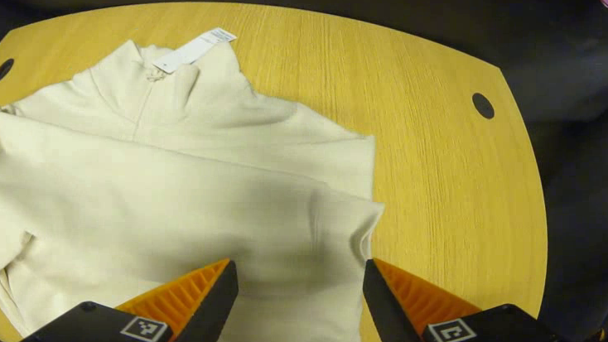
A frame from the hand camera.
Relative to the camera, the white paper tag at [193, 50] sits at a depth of 25.8 cm.
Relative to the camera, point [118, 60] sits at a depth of 23.7 cm.
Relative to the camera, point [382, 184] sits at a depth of 25.1 cm.
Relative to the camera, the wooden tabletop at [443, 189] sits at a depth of 26.9 cm.
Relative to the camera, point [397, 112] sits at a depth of 28.6 cm.
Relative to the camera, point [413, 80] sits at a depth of 31.2 cm.
